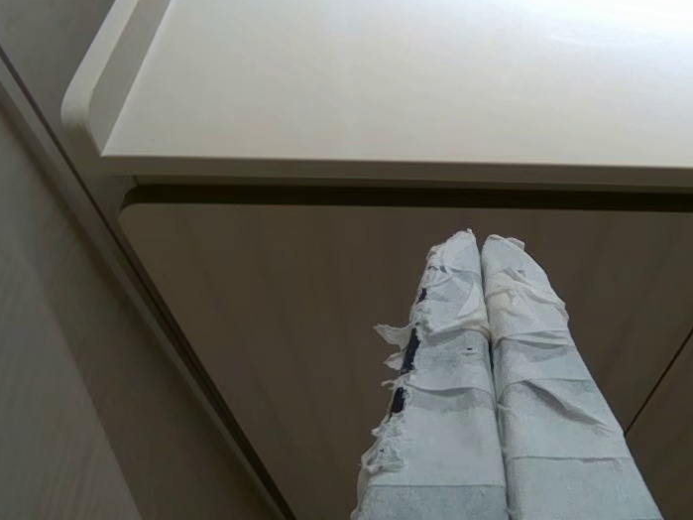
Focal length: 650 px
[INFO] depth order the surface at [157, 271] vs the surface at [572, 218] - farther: surface at [157, 271]
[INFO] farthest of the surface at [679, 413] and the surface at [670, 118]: surface at [679, 413]
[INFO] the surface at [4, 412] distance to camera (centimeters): 41.0
